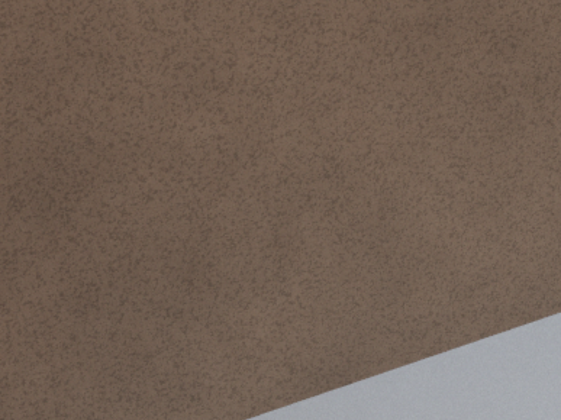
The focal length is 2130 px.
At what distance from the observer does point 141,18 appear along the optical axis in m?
0.533

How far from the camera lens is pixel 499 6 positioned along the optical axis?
59.6 centimetres

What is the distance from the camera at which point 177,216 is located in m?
0.580

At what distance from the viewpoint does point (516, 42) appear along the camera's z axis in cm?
60.8

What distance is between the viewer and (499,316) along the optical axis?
2.225ft

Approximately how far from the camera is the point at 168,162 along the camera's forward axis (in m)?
0.566

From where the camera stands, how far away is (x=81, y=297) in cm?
57.9
